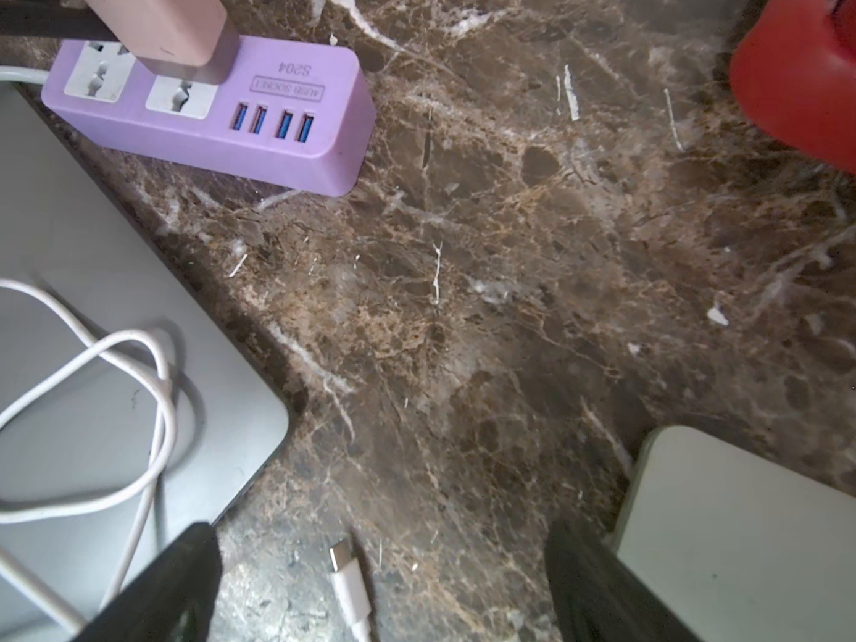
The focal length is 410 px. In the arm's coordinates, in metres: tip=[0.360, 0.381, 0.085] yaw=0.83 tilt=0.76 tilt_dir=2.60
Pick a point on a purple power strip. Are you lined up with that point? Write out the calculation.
Purple power strip: pixel (283, 129)
Going straight down, the gripper lands at: (417, 498)
Gap right in the image ≈ -0.051 m
Gap up in the image ≈ 0.135 m
Image right, in the arm's axes = (cos(yaw), sin(yaw)) = (cos(0.83), sin(0.83)) = (0.675, 0.738)
Image up, in the arm's axes = (-sin(yaw), cos(yaw)) = (-0.738, 0.675)
Move = gap right * image right + gap up * image up = -0.051 * (0.675, 0.738) + 0.135 * (-0.738, 0.675) = (-0.134, 0.053) m
Target = tip + move = (0.360, 0.381) + (-0.134, 0.053) = (0.226, 0.434) m
Distance to move = sqrt((-0.134)^2 + 0.053^2) = 0.144 m
Lined up (within 0.02 m)? 0.144 >= 0.02, so no
